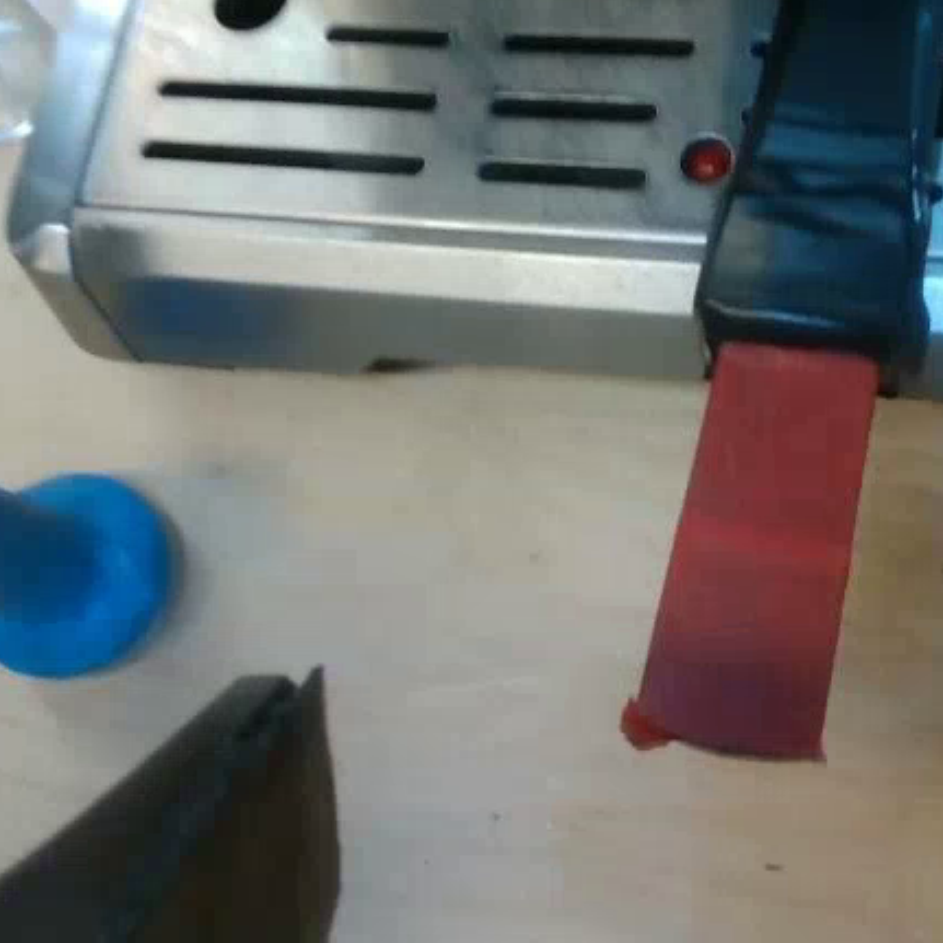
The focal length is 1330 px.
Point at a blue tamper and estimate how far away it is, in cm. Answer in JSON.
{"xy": [53, 567], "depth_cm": 30.2}
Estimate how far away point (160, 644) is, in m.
0.329
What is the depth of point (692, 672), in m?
0.147
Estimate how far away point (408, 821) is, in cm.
30.7
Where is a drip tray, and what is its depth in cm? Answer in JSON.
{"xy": [464, 178], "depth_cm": 28.8}
